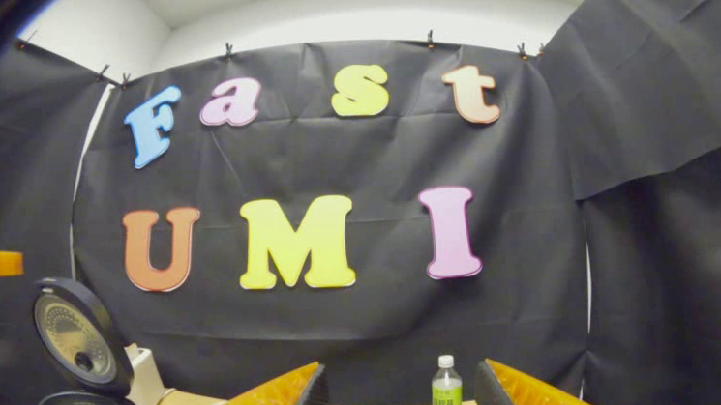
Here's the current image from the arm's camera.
### How far off is point [368, 96] from whoever took this picture, in millimetres? Number only.
997

### How far off is point [395, 110] from whoever took this picture, in millimetres? Number only.
990

### How far off is point [405, 286] from whoever took this picture, in millimetres? Number only.
829

### How far off is point [535, 396] from whoever took this picture, in millimetres? Number only.
81

### How far off is point [520, 313] from whoever took this picture, in millimetres? Number only.
769

### How far off is point [193, 100] from whoever took this picture, in millimetres? Number only.
976

